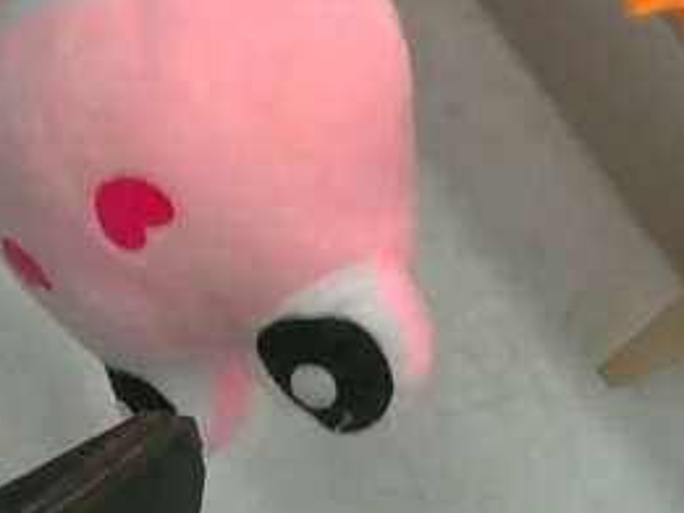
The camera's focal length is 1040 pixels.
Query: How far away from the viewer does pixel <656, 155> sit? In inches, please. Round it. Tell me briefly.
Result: The depth of pixel <656, 155> is 26 in.
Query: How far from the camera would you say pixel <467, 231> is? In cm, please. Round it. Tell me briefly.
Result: From where the picture was taken, pixel <467, 231> is about 60 cm away.
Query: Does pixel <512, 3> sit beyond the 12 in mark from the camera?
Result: Yep
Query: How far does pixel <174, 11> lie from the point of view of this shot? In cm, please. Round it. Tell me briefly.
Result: Pixel <174, 11> is at a depth of 18 cm.
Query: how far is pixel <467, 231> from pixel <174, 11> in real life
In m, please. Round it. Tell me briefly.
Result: Going straight from pixel <174, 11> to pixel <467, 231> covers 0.43 m.
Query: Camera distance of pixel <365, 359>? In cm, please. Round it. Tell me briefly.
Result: The z-distance from the camera to pixel <365, 359> is 18 cm.
